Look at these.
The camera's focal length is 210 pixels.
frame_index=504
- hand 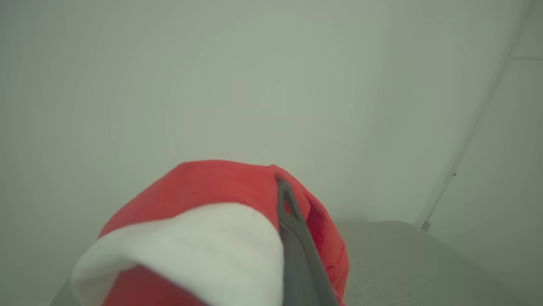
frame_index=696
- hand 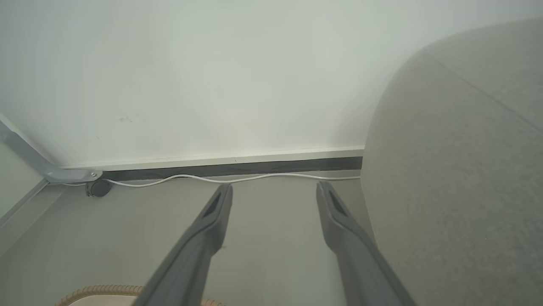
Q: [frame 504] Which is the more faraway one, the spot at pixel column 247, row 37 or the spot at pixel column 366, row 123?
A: spot at pixel column 366, row 123
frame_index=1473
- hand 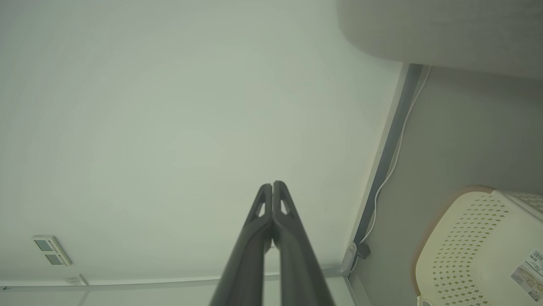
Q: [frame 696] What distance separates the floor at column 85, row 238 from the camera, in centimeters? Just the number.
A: 53.7
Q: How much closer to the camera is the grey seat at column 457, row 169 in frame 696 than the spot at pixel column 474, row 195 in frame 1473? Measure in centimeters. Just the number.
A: 20.2
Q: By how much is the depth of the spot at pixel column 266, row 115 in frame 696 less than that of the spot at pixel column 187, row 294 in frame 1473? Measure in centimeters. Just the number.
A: 43.9
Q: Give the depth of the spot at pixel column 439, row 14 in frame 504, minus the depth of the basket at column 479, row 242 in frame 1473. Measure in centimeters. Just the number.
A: 9.9
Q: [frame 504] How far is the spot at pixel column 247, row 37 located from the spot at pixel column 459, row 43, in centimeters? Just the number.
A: 61.5
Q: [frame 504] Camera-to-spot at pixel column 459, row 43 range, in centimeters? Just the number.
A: 57.3
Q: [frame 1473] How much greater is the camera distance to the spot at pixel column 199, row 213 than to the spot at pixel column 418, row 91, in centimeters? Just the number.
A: 17.1
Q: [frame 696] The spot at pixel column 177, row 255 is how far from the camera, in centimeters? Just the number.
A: 6.9
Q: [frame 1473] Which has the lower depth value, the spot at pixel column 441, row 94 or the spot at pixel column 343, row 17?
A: spot at pixel column 343, row 17
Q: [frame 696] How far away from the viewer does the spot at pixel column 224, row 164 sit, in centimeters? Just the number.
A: 60.2
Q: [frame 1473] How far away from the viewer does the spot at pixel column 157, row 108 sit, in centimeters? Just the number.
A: 59.1
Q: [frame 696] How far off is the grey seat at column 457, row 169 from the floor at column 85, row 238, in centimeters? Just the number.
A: 75.7
